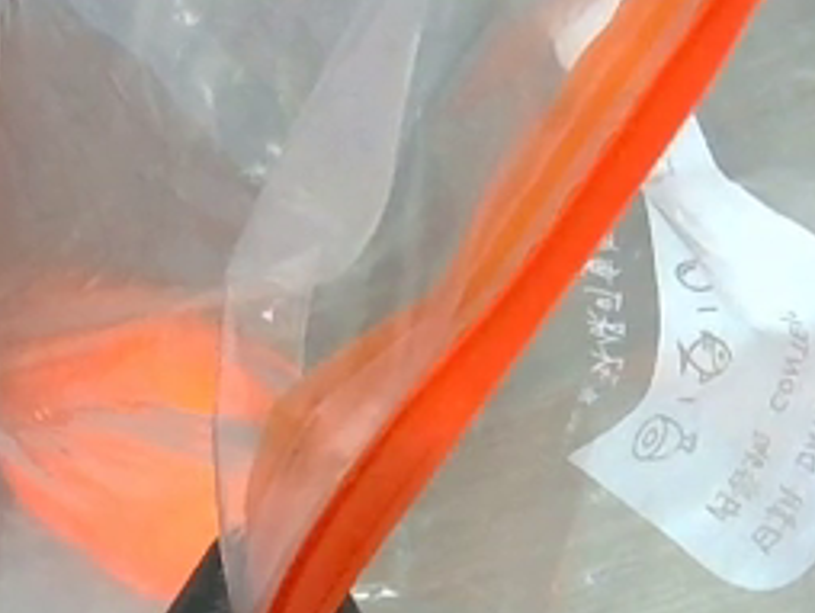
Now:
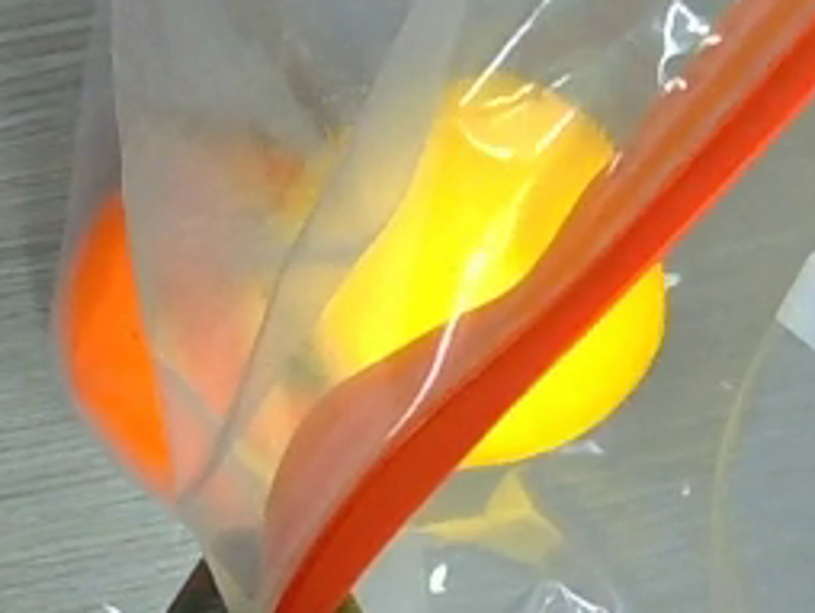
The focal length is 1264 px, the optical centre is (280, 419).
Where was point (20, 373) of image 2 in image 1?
hidden
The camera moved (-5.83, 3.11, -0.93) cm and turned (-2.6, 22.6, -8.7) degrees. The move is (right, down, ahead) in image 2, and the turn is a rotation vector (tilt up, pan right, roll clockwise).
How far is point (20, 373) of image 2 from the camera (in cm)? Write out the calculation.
Same point in image 1: hidden, so can't triangulate
Depth by eye ≈ 33.9 cm
